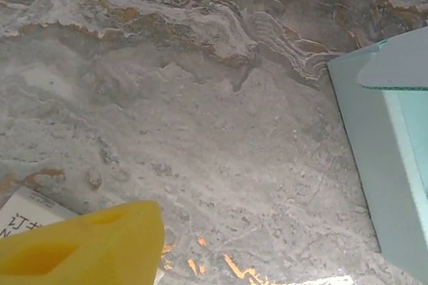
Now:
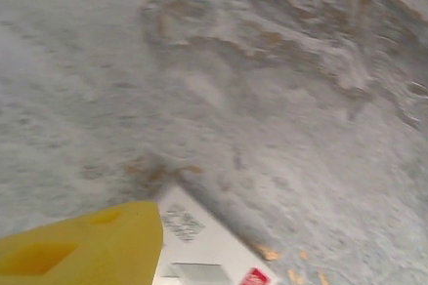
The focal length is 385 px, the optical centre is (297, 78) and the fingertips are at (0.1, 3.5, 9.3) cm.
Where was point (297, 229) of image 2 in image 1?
[191, 215]
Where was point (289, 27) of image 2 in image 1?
[145, 0]
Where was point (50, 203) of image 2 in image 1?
out of view
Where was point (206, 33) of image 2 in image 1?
[41, 19]
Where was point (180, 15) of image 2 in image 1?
[3, 2]
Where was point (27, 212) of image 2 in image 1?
out of view
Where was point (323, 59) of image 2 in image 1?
[193, 28]
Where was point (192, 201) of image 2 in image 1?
[44, 208]
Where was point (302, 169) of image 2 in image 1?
[186, 151]
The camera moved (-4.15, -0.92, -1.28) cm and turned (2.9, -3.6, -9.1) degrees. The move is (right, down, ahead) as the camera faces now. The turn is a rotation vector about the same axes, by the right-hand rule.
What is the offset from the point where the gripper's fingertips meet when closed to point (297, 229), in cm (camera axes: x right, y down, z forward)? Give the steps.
Same point in image 1: (191, 215)
Lens distortion: small
Without the rotation = (191, 215) rotated by (-2.9, 3.6, 9.1) degrees = (193, 218)
Parallax in x = 193 - 297 = -104 px
Pixels from centre = 193 - 297 = -104 px
Depth = (focal length · move right - pixels from centre · move ahead) / parallax = (385 · (-4.15) - (-104) · (-1.28)) / (-104) = (-1597.75 - 133.12) / (-104) = -1730.87 / (-104) = 16.6 cm
Right of the camera = (x - centre x) · depth / focal length = (297 - 297) · 16.6 / 385 = 0.0 cm
Down from the camera = (y - centre y) · depth / focal length = (229 - 78) · 16.6 / 385 = 6.5 cm
From the fingertips = (right, down, depth) - fingertips = (0.0, 6.5, 16.6) - (0.1, 3.5, 9.3) = (-0.1, 3.0, 7.3) cm
Would closing now pinch that exact spot? no
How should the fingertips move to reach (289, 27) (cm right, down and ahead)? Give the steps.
Same point in image 1: (145, 0)
Lens distortion: small
Without the rotation = (145, 0) rotated by (-2.9, 3.6, 9.1) degrees = (186, 1)
Parallax in x = 186 - 289 = -103 px
Pixels from centre = 186 - 297 = -111 px
Depth = (focal length · move right - pixels from centre · move ahead) / parallax = (385 · (-4.15) - (-111) · (-1.28)) / (-103) = (-1597.75 - 142.08) / (-103) = -1739.83 / (-103) = 16.9 cm
Right of the camera = (x - centre x) · depth / focal length = (289 - 297) · 16.9 / 385 = -0.4 cm
Down from the camera = (y - centre y) · depth / focal length = (27 - 78) · 16.9 / 385 = -2.2 cm
From the fingertips = (right, down, depth) - fingertips = (-0.4, -2.2, 16.9) - (0.1, 3.5, 9.3) = (-0.5, -5.7, 7.6) cm
Would closing now pinch that exact spot? no
